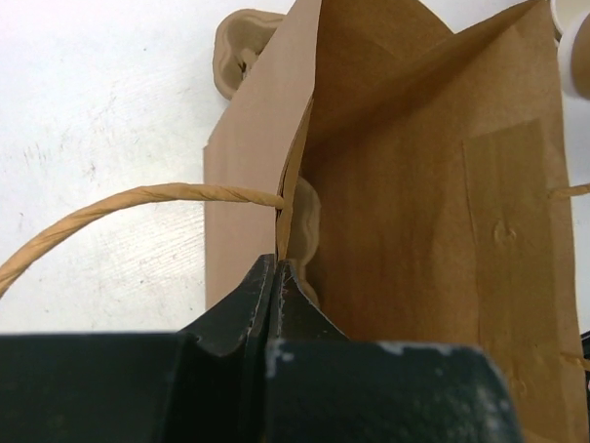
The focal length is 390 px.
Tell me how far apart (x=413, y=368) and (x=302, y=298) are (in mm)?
70

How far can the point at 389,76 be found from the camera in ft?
0.786

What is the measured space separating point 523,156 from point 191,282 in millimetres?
362

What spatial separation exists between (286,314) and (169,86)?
44.0 cm

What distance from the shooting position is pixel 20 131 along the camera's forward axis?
0.438m

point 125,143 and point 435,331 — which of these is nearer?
point 435,331

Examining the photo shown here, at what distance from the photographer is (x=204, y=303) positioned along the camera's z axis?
17.53 inches

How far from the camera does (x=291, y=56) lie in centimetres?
16.0

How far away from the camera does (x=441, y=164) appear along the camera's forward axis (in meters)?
0.238

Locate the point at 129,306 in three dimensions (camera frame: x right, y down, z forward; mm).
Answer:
(-191, 98, 437)

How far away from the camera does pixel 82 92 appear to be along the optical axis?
1.470 ft

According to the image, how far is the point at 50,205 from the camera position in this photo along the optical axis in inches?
17.16

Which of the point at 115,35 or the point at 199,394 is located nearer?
the point at 199,394

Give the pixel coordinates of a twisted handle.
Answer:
(154, 200)

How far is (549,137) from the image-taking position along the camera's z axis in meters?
0.177

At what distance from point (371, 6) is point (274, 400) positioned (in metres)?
0.202

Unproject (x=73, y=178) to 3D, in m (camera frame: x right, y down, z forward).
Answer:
(-0.259, -0.051, 0.441)

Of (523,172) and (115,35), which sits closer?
(523,172)

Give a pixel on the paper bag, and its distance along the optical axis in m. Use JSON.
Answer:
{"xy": [417, 227], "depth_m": 0.259}
